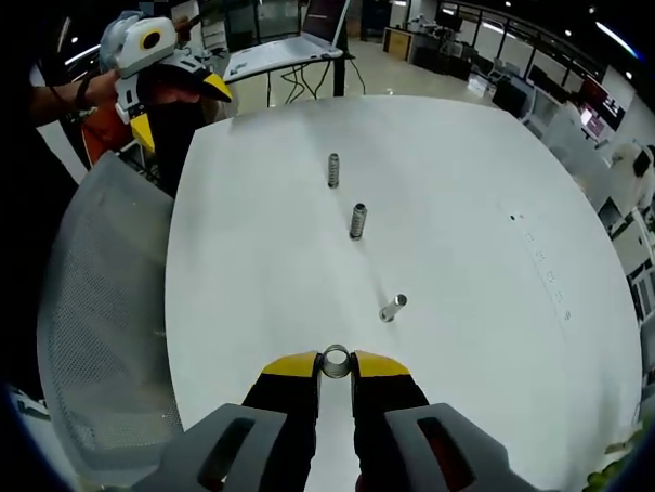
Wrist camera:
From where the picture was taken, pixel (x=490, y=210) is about three hundred twenty-six millimetres away.
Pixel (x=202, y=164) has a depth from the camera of three hundred ninety-one millimetres.
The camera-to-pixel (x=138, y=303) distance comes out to two hundred thirty-seven millimetres.
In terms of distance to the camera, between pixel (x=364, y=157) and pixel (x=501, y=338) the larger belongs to pixel (x=364, y=157).
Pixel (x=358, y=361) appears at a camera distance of ninety-five millimetres.
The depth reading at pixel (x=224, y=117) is one thousand eight hundred two millimetres.
